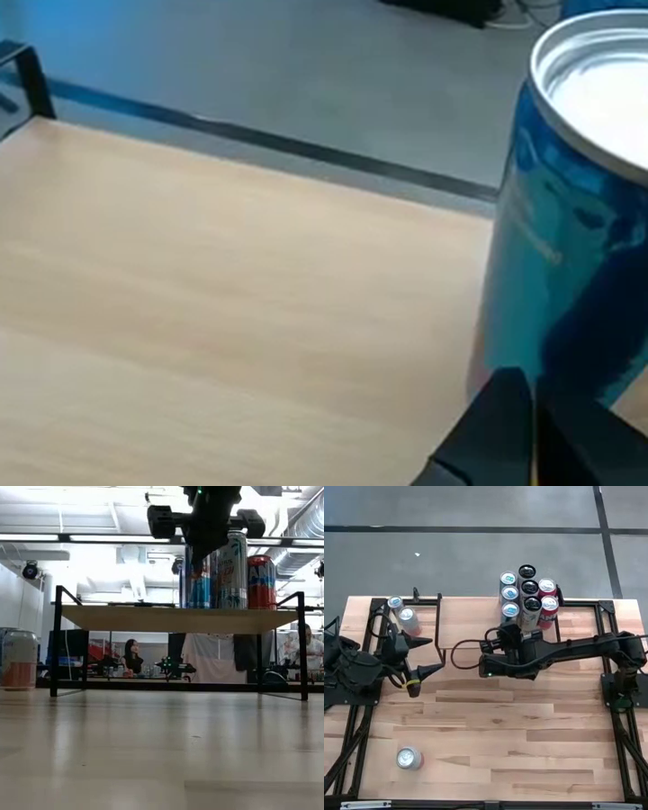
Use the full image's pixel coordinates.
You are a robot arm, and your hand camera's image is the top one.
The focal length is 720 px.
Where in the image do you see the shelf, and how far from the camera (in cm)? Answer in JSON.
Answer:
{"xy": [91, 341], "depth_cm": 23.9}

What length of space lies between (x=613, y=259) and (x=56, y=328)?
196 millimetres

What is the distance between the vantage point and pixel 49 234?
0.912 ft

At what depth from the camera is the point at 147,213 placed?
0.286 meters

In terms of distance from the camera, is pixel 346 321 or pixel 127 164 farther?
pixel 127 164

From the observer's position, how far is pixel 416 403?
215 millimetres

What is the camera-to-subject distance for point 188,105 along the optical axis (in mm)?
2260

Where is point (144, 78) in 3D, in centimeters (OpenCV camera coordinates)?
(-52.3, -49.8, 237.1)

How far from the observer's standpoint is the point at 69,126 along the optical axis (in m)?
0.330

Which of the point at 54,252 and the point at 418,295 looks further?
the point at 54,252

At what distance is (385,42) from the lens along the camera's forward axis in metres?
2.574

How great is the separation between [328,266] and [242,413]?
67mm

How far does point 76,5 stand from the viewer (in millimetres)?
2756

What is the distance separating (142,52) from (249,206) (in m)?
2.356

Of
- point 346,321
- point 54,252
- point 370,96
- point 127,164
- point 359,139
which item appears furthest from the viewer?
point 370,96

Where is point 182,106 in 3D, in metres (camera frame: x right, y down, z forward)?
(-0.394, -0.394, 2.248)

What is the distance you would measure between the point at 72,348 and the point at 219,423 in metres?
0.055

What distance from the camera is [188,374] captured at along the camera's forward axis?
8.98 inches
